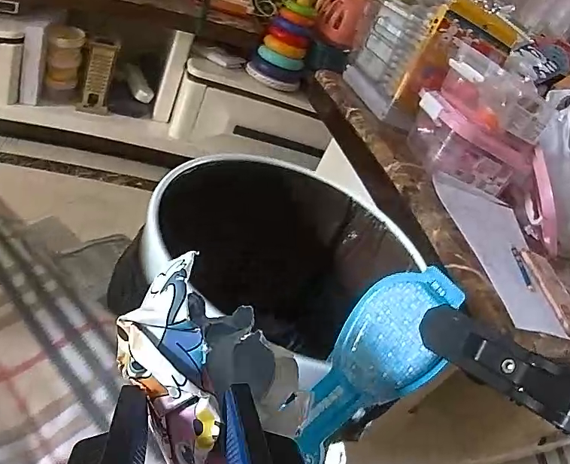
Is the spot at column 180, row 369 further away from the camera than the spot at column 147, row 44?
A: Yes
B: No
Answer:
B: No
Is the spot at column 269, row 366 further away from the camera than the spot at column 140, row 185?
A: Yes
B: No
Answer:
B: No
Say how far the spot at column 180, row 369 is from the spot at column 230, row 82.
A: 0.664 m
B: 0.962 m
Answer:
B: 0.962 m
